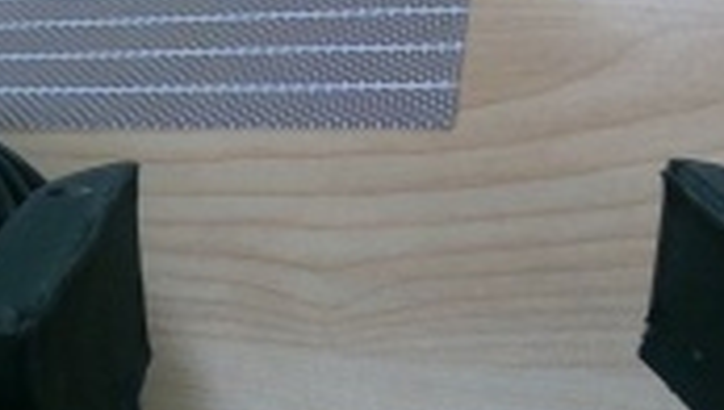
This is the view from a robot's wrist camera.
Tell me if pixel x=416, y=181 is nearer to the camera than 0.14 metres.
no

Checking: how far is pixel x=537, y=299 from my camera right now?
0.177 metres

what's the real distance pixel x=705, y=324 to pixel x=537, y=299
0.083 metres

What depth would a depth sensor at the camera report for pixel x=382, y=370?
0.174 metres

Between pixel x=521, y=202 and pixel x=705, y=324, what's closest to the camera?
pixel x=705, y=324

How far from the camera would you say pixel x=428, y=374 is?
0.172 metres

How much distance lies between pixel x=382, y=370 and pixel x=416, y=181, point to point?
0.044 metres

